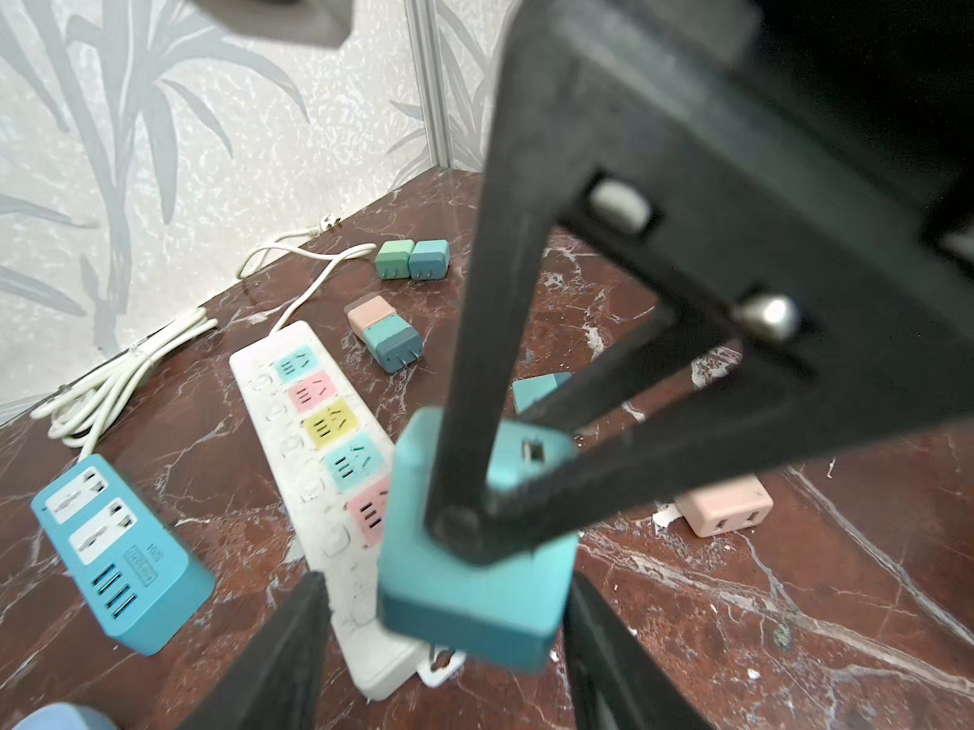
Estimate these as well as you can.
With the white power strip at (327, 445) held fixed, is a leftward move what the gripper needs to line up with it? Answer yes or no.

Yes

Is your hand currently to the left of the teal power strip at (144, 583)? Answer yes or no.

No

Moving the teal power strip at (144, 583) horizontally to reach the teal plug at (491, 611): right or left?

Right

Relative to the teal plug, is the teal power strip at (144, 583) closer to or farther from the camera?

Farther

